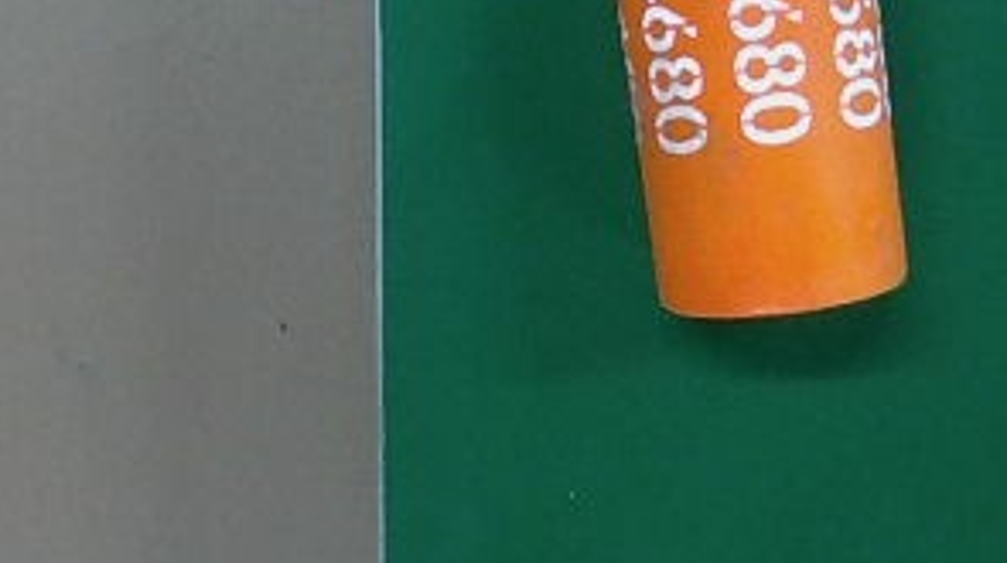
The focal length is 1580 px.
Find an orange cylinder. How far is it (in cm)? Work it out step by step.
Location: (749, 5)
Endpoints: (632, 95), (883, 65)
Apparent span = √((883 − 632)² + (95 − 65)²) = 253 px
Physical span ≈ 4.5 cm
Distance = focal length × physical span / apparent span = 1580 × 4.5 / 253 = 28.1 cm
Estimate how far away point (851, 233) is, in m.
0.287
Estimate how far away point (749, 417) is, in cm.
31.2
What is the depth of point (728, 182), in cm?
28.3
